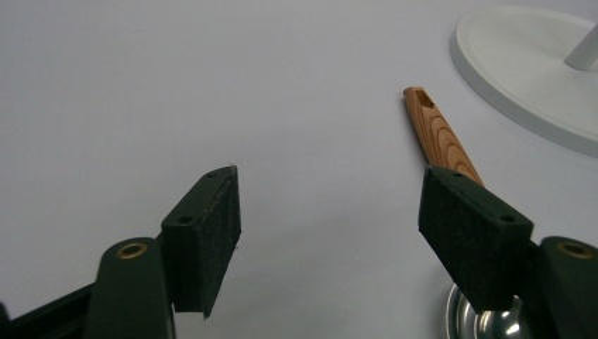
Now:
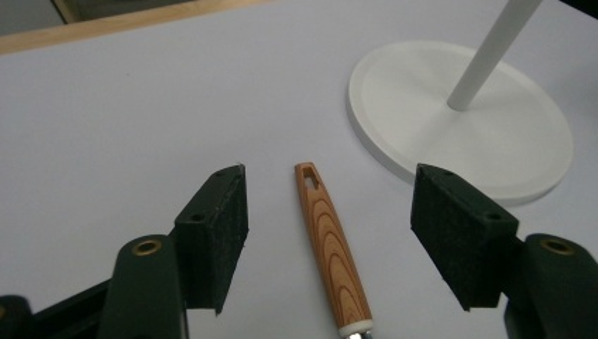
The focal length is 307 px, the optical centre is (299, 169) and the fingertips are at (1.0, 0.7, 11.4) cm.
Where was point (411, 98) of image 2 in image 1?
[524, 53]
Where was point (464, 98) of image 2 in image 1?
[584, 59]
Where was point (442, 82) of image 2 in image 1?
[557, 44]
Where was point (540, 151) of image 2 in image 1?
out of view
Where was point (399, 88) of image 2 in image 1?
[510, 44]
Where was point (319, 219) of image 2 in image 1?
[439, 132]
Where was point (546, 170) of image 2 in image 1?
out of view
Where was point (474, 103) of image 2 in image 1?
[597, 66]
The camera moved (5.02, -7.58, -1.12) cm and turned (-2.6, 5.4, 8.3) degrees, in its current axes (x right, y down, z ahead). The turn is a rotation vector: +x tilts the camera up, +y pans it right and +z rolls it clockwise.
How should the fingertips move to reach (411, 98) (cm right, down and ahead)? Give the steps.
Same point in image 1: (524, 53)
Lens distortion: small
With the camera's turn undone = (524, 53) rotated by (2.6, -5.4, -8.3) degrees = (467, 16)
Parallax in y = 16 − 98 = -82 px
Pixels from centre = 16 − 169 = -153 px
Depth = (focal length × move down − pixels from centre × move ahead) ÷ parallax = (307 × (-7.58) − (-153) × (-1.12)) ÷ (-82) = (-2327.06 − 171.36) ÷ (-82) = -2498.42 ÷ (-82) = 30.5 cm
Right of the camera = (x − centre x) × depth ÷ focal length = (411 − 299) × 30.5 ÷ 307 = 11.1 cm
Down from the camera = (y − centre y) × depth ÷ focal length = (98 − 169) × 30.5 ÷ 307 = -7.1 cm
Offset = (right, down, depth) − fingertips = (11.1, -7.1, 30.5) − (1.0, 0.7, 11.4) = (10.1, -7.8, 19.1) cm
Between the fingers? no
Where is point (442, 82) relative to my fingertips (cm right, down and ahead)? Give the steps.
Same point in image 1: (557, 44)
Lens distortion: small
With the camera's turn undone = (557, 44) rotated by (2.6, -5.4, -8.3) degrees = (496, 4)
Parallax in y = 4 − 82 = -78 px
Pixels from centre = 4 − 169 = -165 px
Depth = (focal length × move down − pixels from centre × move ahead) ÷ parallax = (307 × (-7.58) − (-165) × (-1.12)) ÷ (-78) = (-2327.06 − 184.8) ÷ (-78) = -2511.86 ÷ (-78) = 32.2 cm
Right of the camera = (x − centre x) × depth ÷ focal length = (442 − 299) × 32.2 ÷ 307 = 15.0 cm
Down from the camera = (y − centre y) × depth ÷ focal length = (82 − 169) × 32.2 ÷ 307 = -9.1 cm
Offset = (right, down, depth) − fingertips = (15.0, -9.1, 32.2) − (1.0, 0.7, 11.4) = (14.0, -9.8, 20.8) cm
Between the fingers? no
